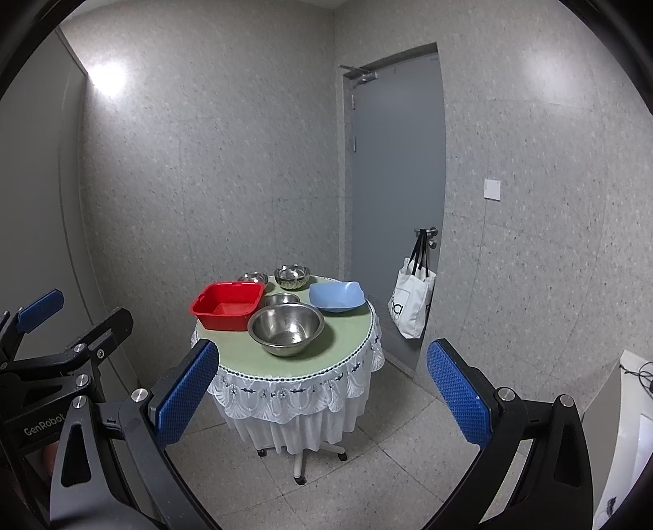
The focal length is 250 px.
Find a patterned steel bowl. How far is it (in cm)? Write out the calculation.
Position in the image: (291, 276)
Endpoints: (274, 277), (310, 277)
Size in the image = 310 - 274 = 36 px
Real size ≈ 13.9 cm
Distance = focal length · real size / size in the image = 250 · 13.9 / 36 = 96.5 cm
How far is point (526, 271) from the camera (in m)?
0.830
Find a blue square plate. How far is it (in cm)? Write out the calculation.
Position in the image: (335, 296)
Endpoints: (309, 299), (364, 294)
Size in the image = √((364 - 309)² + (299 - 294)²) = 55 px
Real size ≈ 18.5 cm
Distance = focal length · real size / size in the image = 250 · 18.5 / 55 = 84.1 cm
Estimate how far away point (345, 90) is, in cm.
152.0
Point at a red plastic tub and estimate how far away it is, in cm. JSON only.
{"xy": [227, 305], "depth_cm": 85.8}
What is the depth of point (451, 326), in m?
1.253
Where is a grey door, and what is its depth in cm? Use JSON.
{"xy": [396, 183], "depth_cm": 145.2}
